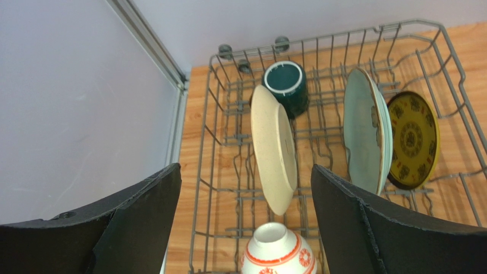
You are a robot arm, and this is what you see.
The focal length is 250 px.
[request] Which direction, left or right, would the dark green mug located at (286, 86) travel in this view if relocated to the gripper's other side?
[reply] left
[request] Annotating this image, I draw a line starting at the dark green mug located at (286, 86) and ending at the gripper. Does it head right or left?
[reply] left
